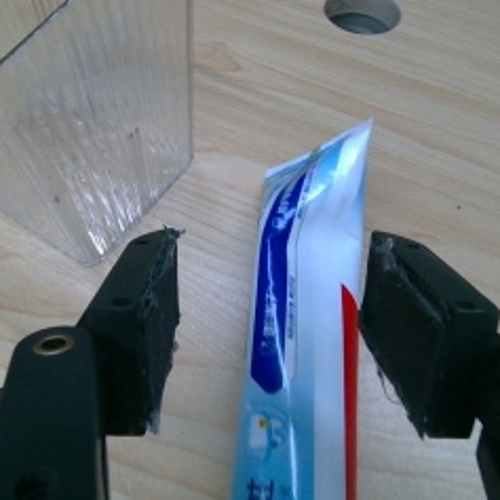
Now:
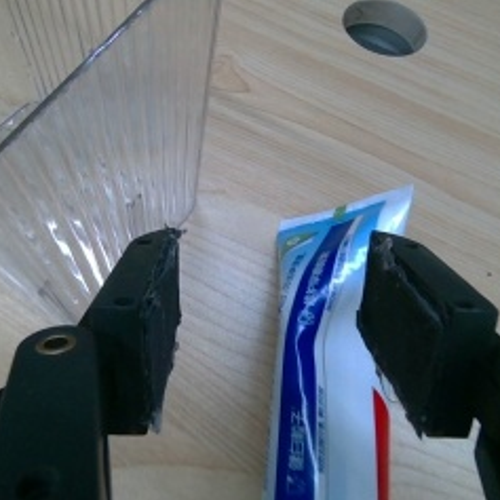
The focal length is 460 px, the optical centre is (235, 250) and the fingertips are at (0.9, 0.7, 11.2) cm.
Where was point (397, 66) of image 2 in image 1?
[373, 42]
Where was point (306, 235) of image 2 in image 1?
[286, 173]
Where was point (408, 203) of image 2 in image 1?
[366, 133]
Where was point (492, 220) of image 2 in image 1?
[461, 163]
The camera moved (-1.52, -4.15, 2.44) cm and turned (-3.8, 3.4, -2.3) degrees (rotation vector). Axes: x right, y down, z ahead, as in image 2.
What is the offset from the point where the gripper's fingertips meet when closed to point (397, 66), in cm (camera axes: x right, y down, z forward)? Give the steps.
Same point in image 1: (373, 42)
Lens distortion: small
Without the rotation = (373, 42) rotated by (3.8, -3.4, 2.3) degrees = (357, 13)
Parallax in y = 13 - 66 = -53 px
Pixels from centre = 13 - 250 = -237 px
Depth = (focal length * move down - pixels from centre * move ahead) / parallax = (460 * (-4.15) - (-237) * 2.44) / (-53) = (-1909 - (-578.28)) / (-53) = -1330.72 / (-53) = 25.1 cm
Right of the camera = (x - centre x) * depth / focal length = (397 - 235) * 25.1 / 460 = 8.8 cm
Down from the camera = (y - centre y) * depth / focal length = (66 - 250) * 25.1 / 460 = -10.0 cm
Offset = (right, down, depth) - fingertips = (8.8, -10.0, 25.1) - (0.9, 0.7, 11.2) = (7.9, -10.7, 13.9) cm
Would the fingertips close on that exact spot? no
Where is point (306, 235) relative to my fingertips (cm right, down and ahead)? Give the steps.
Same point in image 1: (286, 173)
Lens distortion: small
Without the rotation = (286, 173) rotated by (3.8, -3.4, 2.3) degrees = (263, 143)
Parallax in y = 143 - 235 = -92 px
Pixels from centre = 143 - 250 = -107 px
Depth = (focal length * move down - pixels from centre * move ahead) / parallax = (460 * (-4.15) - (-107) * 2.44) / (-92) = (-1909 - (-261.08)) / (-92) = -1647.92 / (-92) = 17.9 cm
Right of the camera = (x - centre x) * depth / focal length = (306 - 235) * 17.9 / 460 = 2.8 cm
Down from the camera = (y - centre y) * depth / focal length = (235 - 250) * 17.9 / 460 = -0.6 cm
Offset = (right, down, depth) - fingertips = (2.8, -0.6, 17.9) - (0.9, 0.7, 11.2) = (1.9, -1.3, 6.7) cm
Would the fingertips close on that exact spot? no
